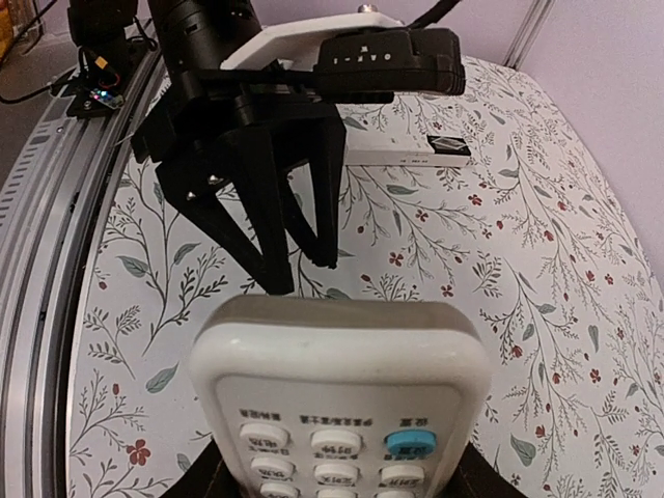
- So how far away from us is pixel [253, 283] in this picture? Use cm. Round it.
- 28 cm.
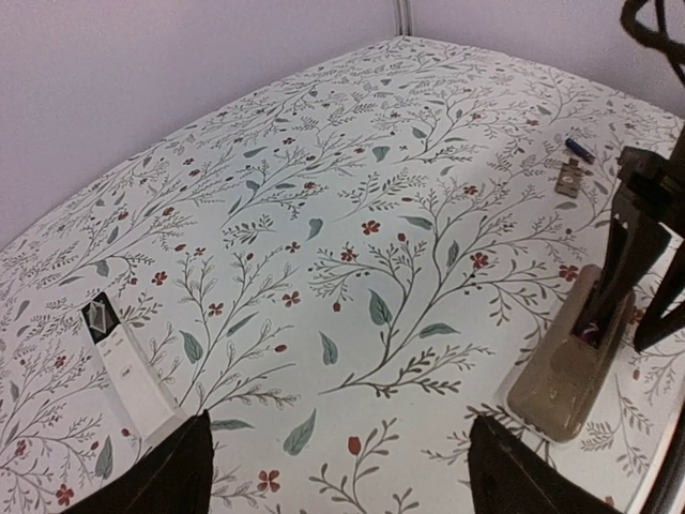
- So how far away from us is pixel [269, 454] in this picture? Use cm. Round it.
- 19 cm.
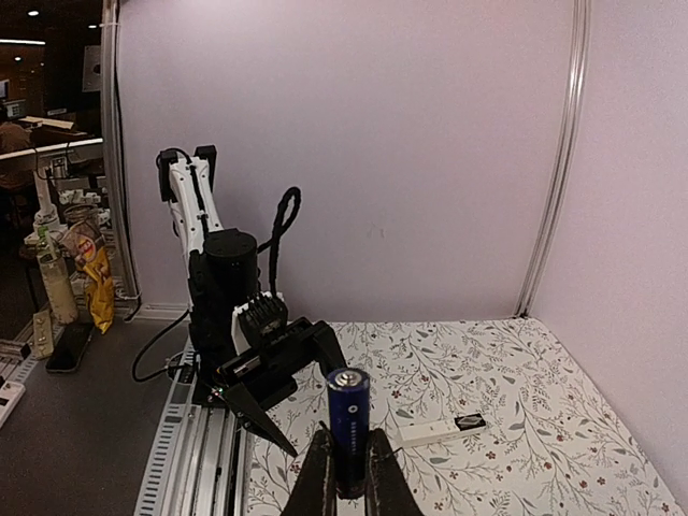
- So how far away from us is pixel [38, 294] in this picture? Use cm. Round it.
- 129 cm.
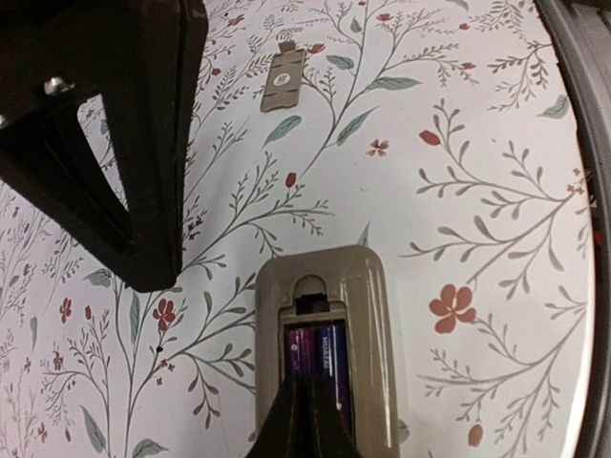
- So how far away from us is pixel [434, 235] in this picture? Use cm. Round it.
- 12 cm.
